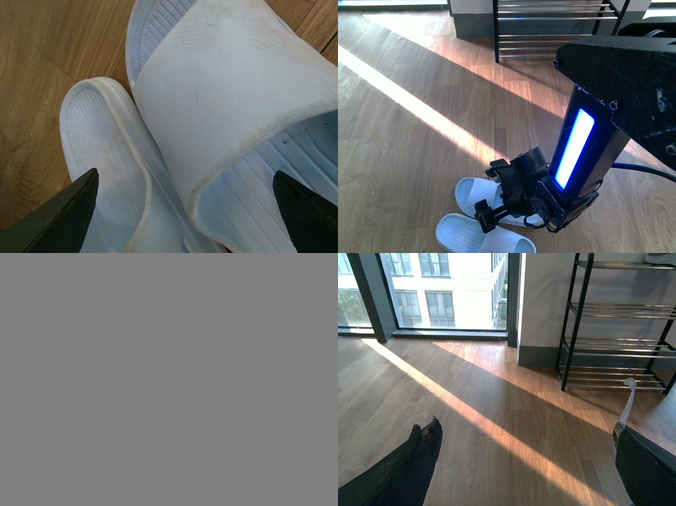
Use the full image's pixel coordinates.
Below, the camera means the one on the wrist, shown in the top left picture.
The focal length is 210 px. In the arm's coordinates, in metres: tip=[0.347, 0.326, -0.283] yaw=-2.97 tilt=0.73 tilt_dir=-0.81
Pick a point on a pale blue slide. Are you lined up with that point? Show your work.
Pale blue slide: at (159, 31)
Where the gripper would land if lowered straight down: (185, 176)
Offset right in the picture: about -0.030 m
Offset up in the picture: about 0.090 m
Picture right, in the arm's axes = (cos(yaw), sin(yaw)) = (cos(-2.97), sin(-2.97)) = (-0.985, -0.171)
Picture up, in the arm's axes = (-sin(yaw), cos(yaw)) = (0.171, -0.985)
Move = offset right * picture right + offset up * picture up = -0.030 * (-0.985, -0.171) + 0.090 * (0.171, -0.985) = (0.045, -0.084) m
New position = tip + move = (0.347, 0.326) + (0.045, -0.084) = (0.392, 0.242) m
Length of the move = sqrt(0.045^2 + (-0.084)^2) = 0.095 m
Lined up (within 0.02 m)? 0.095 >= 0.02, so no
